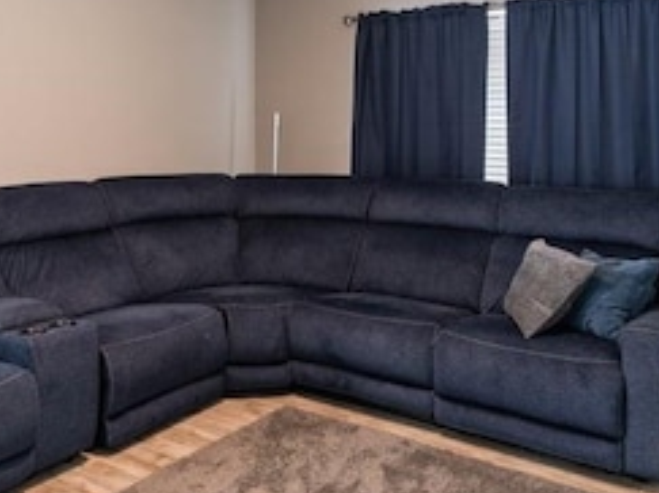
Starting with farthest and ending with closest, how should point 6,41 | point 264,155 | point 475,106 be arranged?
point 264,155
point 475,106
point 6,41

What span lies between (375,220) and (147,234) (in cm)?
133

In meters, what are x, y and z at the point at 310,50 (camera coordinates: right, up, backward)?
(-0.14, 1.41, -5.28)

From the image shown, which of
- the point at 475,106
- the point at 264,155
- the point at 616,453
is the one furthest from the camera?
the point at 264,155

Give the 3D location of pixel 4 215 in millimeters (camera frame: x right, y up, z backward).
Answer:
(-1596, 157, -3627)

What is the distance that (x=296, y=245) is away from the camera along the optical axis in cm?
470

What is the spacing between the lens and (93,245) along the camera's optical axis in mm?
4060

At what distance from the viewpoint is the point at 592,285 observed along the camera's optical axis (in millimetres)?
3549

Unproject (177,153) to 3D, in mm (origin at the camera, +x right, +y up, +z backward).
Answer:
(-1055, 654, -5147)

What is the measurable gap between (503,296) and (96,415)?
2040 millimetres

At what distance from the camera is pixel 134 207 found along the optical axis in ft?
14.1

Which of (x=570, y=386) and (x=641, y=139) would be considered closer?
(x=570, y=386)

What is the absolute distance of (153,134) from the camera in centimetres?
493

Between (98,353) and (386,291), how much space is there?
1732mm

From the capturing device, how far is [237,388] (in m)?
4.01

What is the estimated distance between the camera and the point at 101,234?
13.6 feet

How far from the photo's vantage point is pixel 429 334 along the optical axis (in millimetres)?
3658

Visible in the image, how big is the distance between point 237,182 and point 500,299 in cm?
183

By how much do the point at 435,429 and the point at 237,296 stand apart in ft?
4.05

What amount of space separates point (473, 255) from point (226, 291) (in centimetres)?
138

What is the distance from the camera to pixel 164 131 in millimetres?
5010

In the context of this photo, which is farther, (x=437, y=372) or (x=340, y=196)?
(x=340, y=196)
